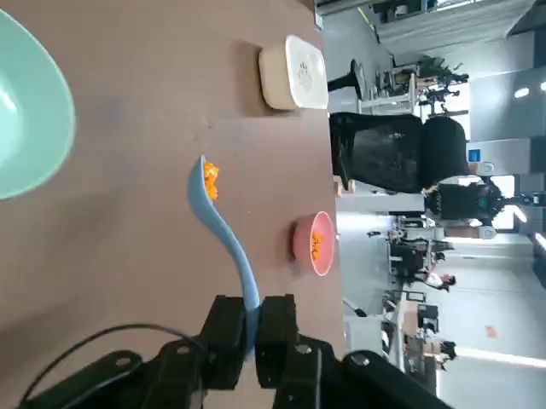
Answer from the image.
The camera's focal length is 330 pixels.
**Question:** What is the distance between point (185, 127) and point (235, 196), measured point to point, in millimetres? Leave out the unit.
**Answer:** 136

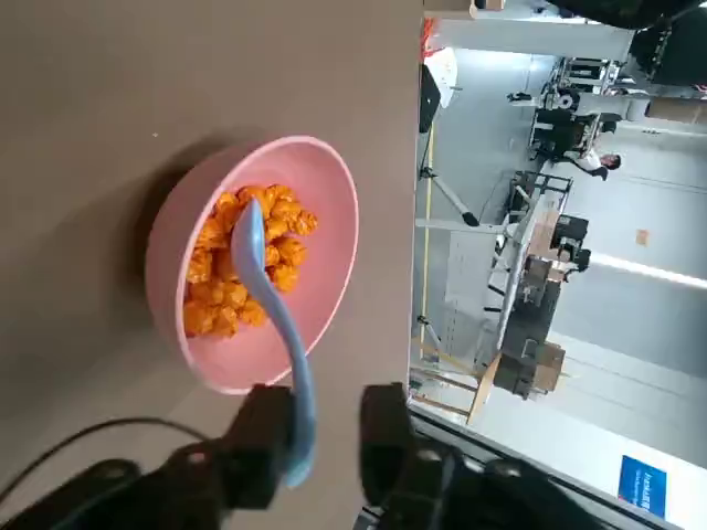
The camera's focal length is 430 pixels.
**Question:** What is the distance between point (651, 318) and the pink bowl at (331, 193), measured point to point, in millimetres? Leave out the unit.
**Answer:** 6210

